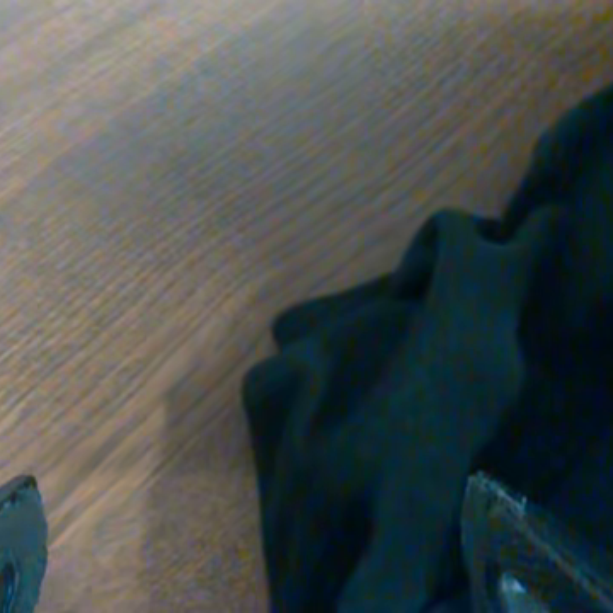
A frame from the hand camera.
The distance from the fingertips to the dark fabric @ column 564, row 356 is 4 inches.
